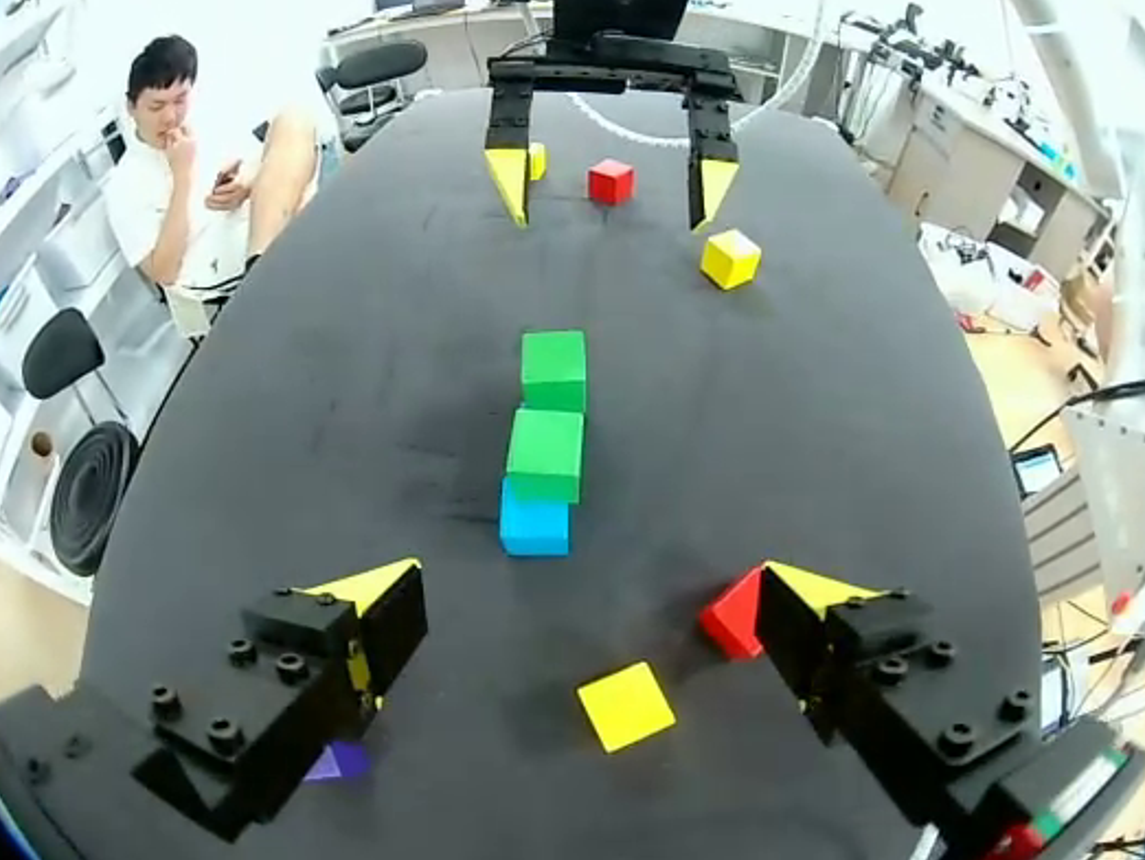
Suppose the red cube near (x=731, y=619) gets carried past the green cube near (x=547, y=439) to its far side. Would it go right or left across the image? Left.
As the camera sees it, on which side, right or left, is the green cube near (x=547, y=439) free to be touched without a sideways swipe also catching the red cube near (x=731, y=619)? Left.
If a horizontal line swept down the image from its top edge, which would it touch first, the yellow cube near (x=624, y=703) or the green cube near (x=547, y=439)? The green cube.
